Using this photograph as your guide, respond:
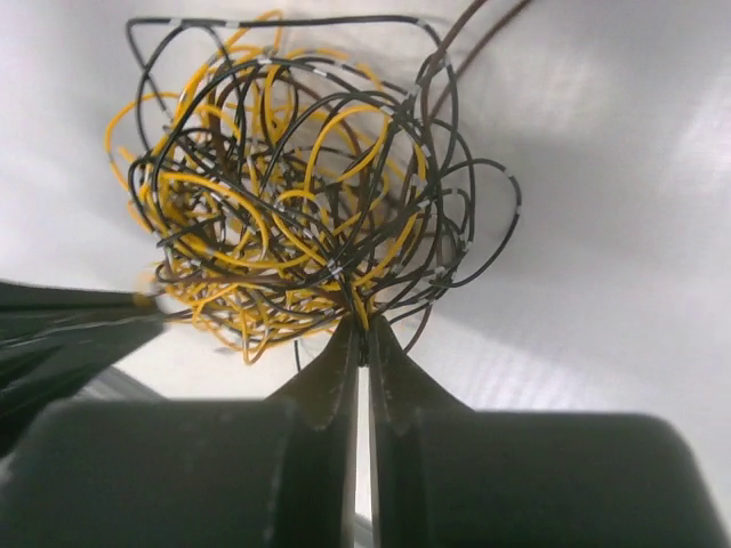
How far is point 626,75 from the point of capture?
0.110 m

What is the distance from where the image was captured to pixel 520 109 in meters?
0.123

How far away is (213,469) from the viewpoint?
0.029m

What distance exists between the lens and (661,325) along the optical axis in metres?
0.128

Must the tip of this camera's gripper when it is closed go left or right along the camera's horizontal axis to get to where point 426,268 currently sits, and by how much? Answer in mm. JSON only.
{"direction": "right", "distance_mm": 20}

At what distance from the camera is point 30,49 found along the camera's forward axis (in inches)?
7.92

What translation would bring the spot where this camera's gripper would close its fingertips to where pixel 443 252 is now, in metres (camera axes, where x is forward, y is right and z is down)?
(-0.001, 0.026, -0.024)

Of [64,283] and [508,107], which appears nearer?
[508,107]

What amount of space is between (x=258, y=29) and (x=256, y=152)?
4.1 centimetres

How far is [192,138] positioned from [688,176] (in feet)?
0.494

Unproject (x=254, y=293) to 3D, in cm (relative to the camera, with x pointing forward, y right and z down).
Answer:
(15.2, -4.0, 0.7)

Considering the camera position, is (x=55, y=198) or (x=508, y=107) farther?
(x=55, y=198)

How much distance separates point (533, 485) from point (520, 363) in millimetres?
131

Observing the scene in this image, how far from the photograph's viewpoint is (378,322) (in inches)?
5.32

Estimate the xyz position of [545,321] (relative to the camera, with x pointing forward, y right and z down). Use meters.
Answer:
(0.143, 0.056, 0.016)

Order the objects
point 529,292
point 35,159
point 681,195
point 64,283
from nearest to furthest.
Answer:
point 681,195 < point 529,292 < point 35,159 < point 64,283

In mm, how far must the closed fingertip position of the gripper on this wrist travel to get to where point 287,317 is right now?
31

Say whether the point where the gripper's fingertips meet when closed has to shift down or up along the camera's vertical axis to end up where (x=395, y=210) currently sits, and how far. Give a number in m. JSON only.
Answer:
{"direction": "up", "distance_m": 0.038}

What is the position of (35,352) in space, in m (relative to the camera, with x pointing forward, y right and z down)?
(0.144, -0.111, 0.027)

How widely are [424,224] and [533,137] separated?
0.132 ft

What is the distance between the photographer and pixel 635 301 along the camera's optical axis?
0.129m

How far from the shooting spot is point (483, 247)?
143 mm

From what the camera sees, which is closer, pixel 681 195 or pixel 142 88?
pixel 681 195

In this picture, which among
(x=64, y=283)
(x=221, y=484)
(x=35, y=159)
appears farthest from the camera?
(x=64, y=283)

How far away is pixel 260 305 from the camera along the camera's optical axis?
154 mm

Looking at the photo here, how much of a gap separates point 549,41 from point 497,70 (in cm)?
1.4

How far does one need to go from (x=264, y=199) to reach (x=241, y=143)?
0.069 ft
